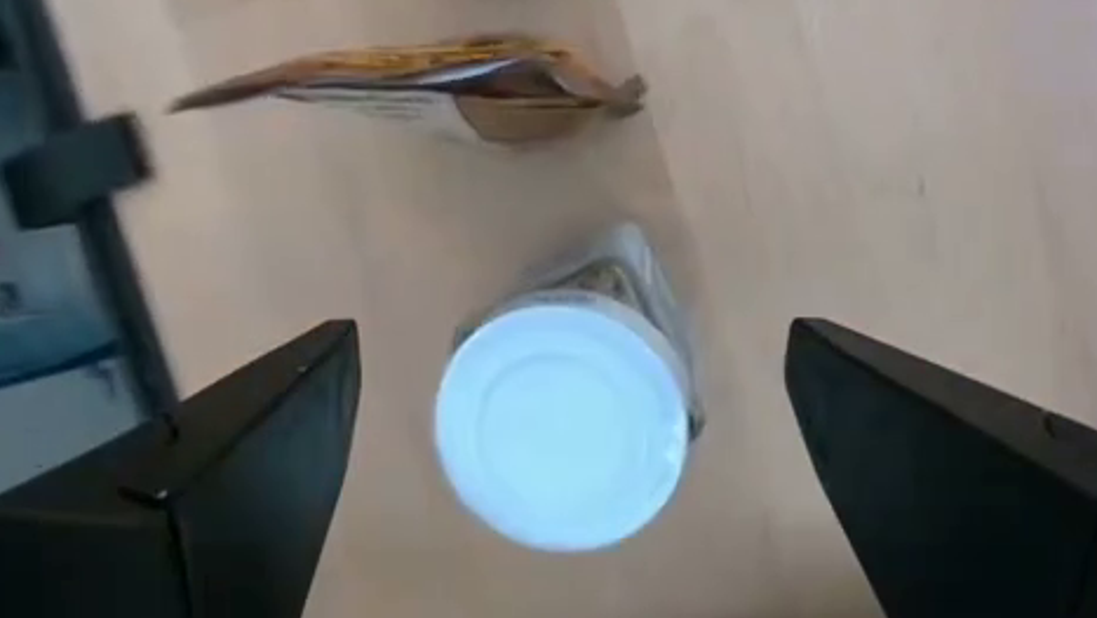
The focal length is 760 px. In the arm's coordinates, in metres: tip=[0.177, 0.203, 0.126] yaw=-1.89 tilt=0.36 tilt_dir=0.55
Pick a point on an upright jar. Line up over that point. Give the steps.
Upright jar: pixel (562, 424)
Spot straight below the gripper: (594, 311)
Gap right in the picture ~ -0.005 m
Gap up in the picture ~ -0.021 m
Picture right, in the arm's axes = (cos(yaw), sin(yaw)) = (cos(-1.89), sin(-1.89)) = (-0.314, -0.949)
Picture up, in the arm's axes = (-sin(yaw), cos(yaw)) = (0.949, -0.314)
Move = gap right * picture right + gap up * picture up = -0.005 * (-0.314, -0.949) + (-0.021) * (0.949, -0.314) = (-0.018, 0.011) m
Target = tip + move = (0.177, 0.203) + (-0.018, 0.011) = (0.159, 0.214) m
Distance to move = sqrt((-0.018)**2 + 0.011**2) = 0.021 m
Lined up already (within 0.02 m)? 0.021 >= 0.02, so no
